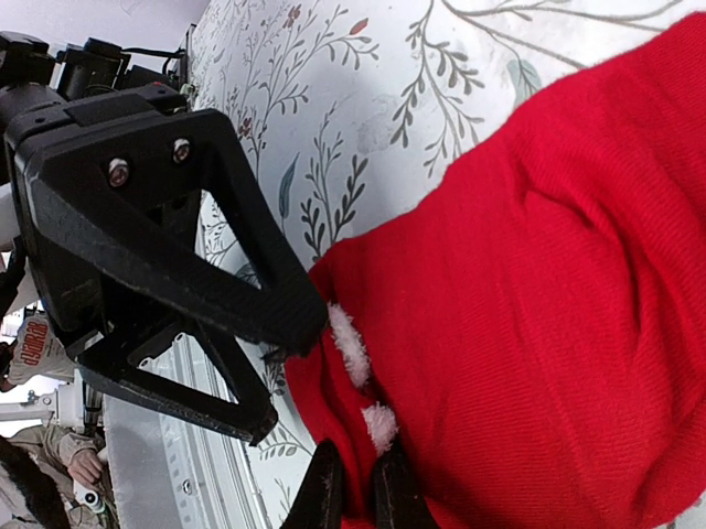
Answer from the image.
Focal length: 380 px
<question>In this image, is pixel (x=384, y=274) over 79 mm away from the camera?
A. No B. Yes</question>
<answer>B.</answer>
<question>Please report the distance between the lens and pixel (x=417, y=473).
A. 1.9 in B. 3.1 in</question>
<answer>B.</answer>
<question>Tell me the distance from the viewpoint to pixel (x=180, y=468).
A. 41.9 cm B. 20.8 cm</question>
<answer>B.</answer>
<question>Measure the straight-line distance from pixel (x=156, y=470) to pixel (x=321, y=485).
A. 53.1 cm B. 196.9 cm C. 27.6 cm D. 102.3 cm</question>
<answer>C.</answer>
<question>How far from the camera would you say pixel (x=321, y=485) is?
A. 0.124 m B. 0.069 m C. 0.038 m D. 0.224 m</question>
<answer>B.</answer>
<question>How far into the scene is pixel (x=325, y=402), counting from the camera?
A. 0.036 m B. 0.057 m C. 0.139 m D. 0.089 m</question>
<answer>D.</answer>
